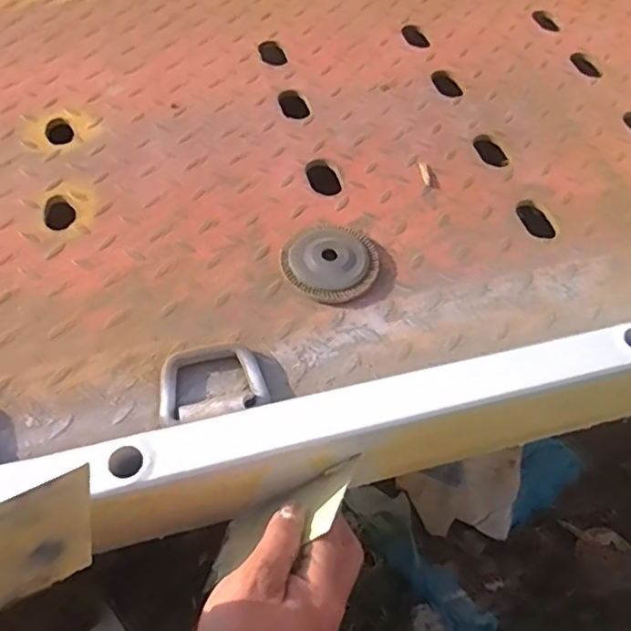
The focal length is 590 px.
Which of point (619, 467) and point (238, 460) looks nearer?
point (238, 460)

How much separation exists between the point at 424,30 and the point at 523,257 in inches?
16.19

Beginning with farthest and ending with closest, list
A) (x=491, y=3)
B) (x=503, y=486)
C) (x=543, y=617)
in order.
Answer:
1. (x=503, y=486)
2. (x=543, y=617)
3. (x=491, y=3)

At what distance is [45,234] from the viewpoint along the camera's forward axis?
576 millimetres

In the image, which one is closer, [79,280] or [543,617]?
[79,280]

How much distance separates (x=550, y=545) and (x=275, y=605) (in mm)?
1275

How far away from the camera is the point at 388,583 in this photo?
4.451 ft

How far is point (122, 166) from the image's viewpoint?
635 mm

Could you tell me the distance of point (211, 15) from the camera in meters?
0.81

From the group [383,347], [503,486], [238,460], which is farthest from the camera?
[503,486]

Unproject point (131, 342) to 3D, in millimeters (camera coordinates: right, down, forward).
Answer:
(-157, 23, 508)

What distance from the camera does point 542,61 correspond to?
0.78m

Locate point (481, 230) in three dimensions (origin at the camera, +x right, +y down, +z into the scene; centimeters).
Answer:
(16.9, -8.7, 60.6)

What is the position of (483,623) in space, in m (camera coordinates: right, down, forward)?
(0.369, 0.675, 1.300)

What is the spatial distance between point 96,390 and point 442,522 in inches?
47.03

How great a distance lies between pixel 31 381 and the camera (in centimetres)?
48.5

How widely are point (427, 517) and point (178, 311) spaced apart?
1.14 meters

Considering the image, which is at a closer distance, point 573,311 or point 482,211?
point 573,311

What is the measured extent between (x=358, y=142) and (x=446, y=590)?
1.09 metres

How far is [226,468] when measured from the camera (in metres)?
0.41

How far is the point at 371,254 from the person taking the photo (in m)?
0.57

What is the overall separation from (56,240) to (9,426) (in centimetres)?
19.5

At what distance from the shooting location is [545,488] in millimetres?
1516
